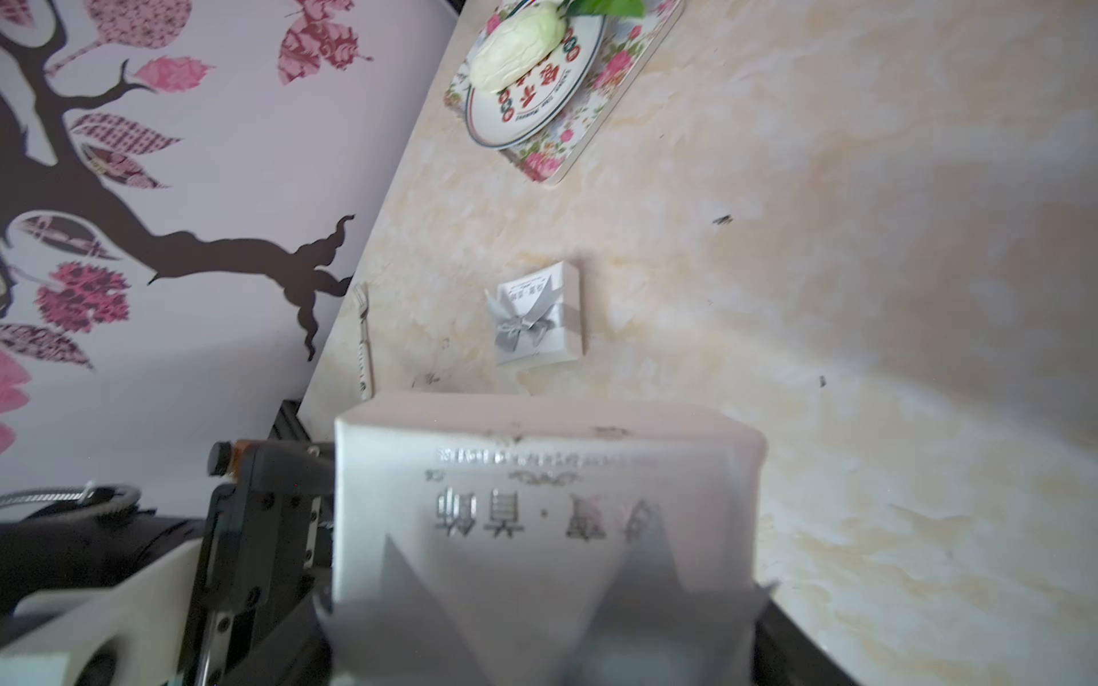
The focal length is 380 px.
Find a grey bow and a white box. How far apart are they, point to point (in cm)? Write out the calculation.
Grey bow: pixel (512, 322), depth ≈ 33.0 cm
White box: pixel (543, 346), depth ≈ 30.7 cm
Gap in the image plane ≈ 3.2 cm
Depth gap = 33.0 - 30.7 = 2.3 cm
Straight-line distance = √(gap in the image plane² + depth gap²) = √(3.2² + 2.3²) = 3.9 cm
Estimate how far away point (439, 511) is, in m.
0.062
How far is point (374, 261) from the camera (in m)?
0.598
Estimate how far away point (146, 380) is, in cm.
54.0
